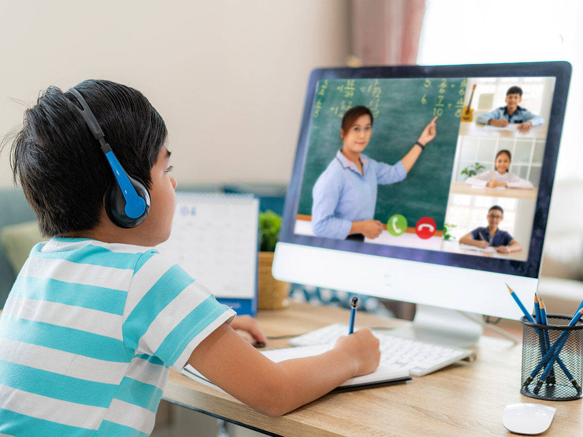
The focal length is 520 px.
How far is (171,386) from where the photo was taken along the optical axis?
29.8 inches

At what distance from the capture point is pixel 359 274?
3.24ft

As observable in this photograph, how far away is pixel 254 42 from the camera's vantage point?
7.61 feet

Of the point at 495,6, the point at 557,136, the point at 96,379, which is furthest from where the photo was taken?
the point at 495,6

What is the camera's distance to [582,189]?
145 inches

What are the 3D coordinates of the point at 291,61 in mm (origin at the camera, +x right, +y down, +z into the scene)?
(-1, -797, 2619)

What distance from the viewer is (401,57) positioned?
3.09m

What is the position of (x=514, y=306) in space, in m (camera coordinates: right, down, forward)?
(0.36, 0.14, 0.83)

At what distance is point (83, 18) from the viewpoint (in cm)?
155

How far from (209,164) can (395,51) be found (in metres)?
1.57

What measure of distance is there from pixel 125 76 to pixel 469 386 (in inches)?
56.5

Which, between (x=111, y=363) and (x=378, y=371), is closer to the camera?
(x=111, y=363)

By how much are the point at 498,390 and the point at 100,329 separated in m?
0.57

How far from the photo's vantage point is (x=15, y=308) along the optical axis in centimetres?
67

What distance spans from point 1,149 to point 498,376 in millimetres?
1120

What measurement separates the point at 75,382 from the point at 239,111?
5.96 ft

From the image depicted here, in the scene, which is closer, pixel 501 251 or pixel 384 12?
pixel 501 251

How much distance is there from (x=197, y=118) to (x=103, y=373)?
156cm

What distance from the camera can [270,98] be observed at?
2481 mm

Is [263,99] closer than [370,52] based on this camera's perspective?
Yes

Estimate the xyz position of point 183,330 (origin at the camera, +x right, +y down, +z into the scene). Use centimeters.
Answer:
(-12, 13, 59)

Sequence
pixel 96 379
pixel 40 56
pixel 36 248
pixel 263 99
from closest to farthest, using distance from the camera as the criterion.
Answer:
pixel 96 379 < pixel 36 248 < pixel 40 56 < pixel 263 99

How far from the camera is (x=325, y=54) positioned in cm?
296
